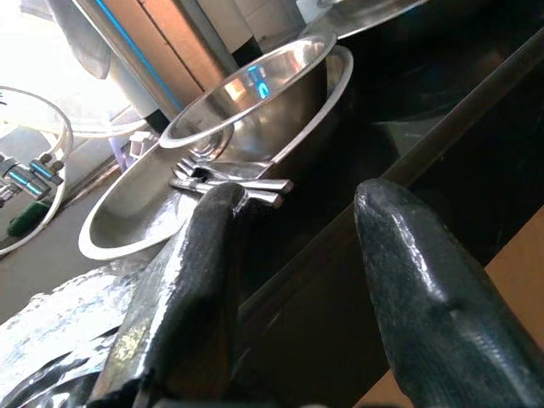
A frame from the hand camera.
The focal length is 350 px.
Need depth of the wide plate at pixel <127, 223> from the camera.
228mm

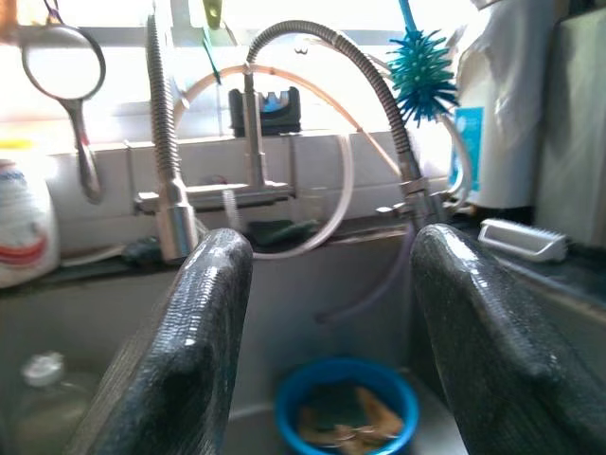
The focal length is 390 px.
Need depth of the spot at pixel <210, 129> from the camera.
480mm

